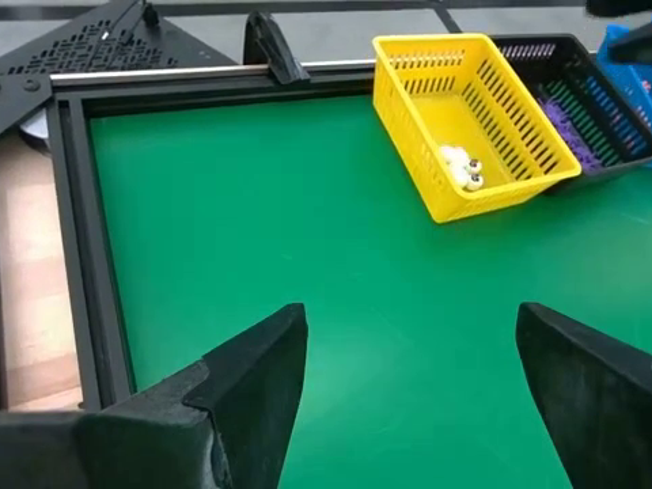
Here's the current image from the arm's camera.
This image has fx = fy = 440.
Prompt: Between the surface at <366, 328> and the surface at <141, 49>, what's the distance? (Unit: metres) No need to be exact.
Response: 0.60 m or so.

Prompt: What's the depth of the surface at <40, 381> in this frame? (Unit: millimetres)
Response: 230 mm, roughly.

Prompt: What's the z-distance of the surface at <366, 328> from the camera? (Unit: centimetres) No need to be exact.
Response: That's 27 cm.

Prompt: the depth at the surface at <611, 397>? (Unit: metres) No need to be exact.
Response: 0.07 m, roughly.

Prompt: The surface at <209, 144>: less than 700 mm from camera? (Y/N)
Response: Y

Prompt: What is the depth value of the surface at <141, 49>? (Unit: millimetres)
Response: Maybe 672 mm.

